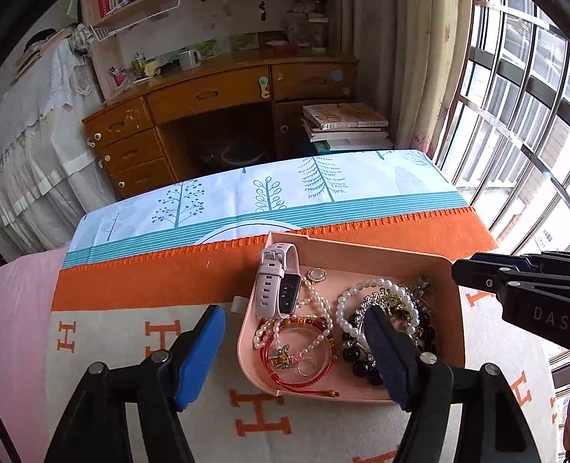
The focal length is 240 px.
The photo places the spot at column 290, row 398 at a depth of 6.4 in.
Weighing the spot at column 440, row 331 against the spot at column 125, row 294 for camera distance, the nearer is the spot at column 440, row 331.
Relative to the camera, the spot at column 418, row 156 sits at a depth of 14.7 in.
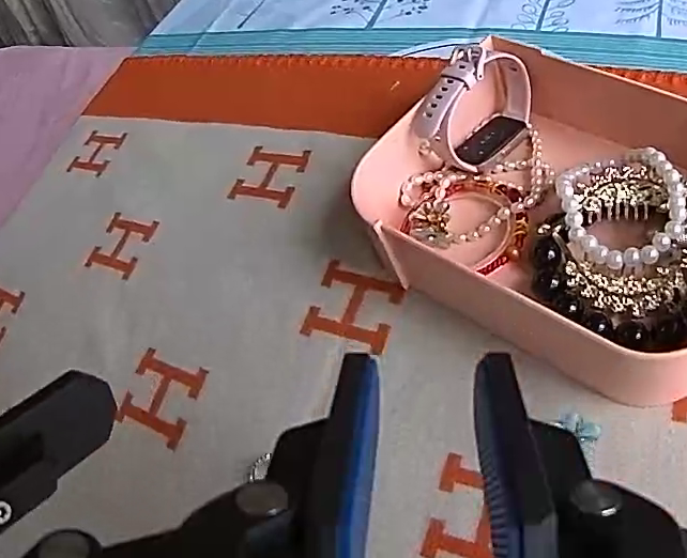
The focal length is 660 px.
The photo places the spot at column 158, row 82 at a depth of 19.9 in.
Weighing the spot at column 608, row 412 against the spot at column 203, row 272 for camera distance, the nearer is the spot at column 608, row 412.
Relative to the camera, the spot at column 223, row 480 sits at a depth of 11.2 in.
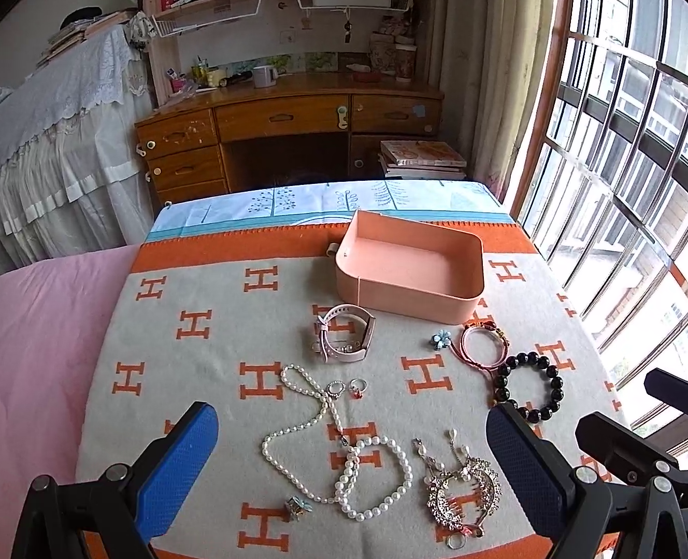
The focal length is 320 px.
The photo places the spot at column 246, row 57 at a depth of 49.4 in.
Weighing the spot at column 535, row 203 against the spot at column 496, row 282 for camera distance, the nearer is the spot at column 496, row 282.
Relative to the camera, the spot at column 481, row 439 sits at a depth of 10.3 in.
